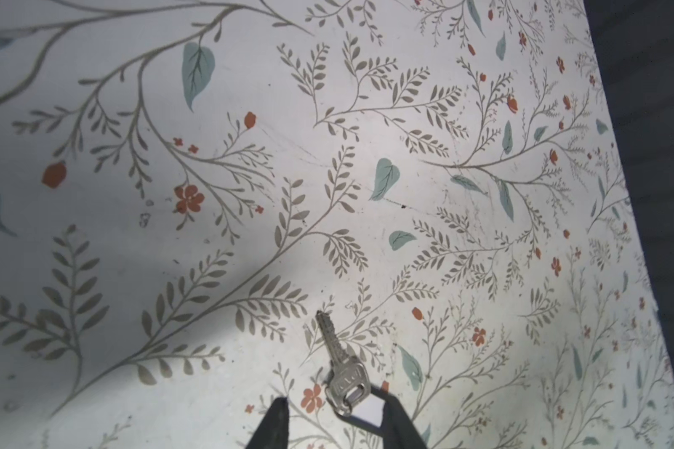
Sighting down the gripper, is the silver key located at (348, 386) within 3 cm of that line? no
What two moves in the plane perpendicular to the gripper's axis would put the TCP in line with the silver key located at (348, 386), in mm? To line the gripper up with the silver key located at (348, 386) in its own frame, it should move 10 mm right and 50 mm down.
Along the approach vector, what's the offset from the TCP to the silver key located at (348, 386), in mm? The remaining forward travel before the fingers are even with the silver key located at (348, 386) is 51 mm.
